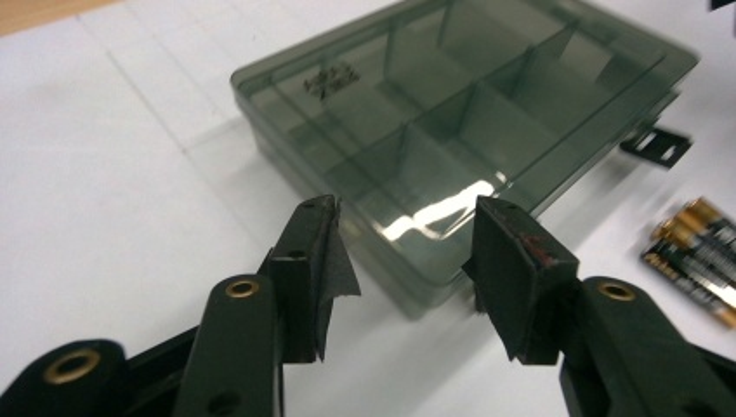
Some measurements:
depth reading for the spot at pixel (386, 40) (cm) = 21.5
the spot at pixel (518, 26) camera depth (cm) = 23.2
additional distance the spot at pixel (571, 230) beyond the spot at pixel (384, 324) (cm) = 3.2
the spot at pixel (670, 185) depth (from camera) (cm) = 21.6
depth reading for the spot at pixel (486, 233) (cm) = 9.2
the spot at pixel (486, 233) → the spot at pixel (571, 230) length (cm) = 12.8
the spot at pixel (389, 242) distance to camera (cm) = 13.5
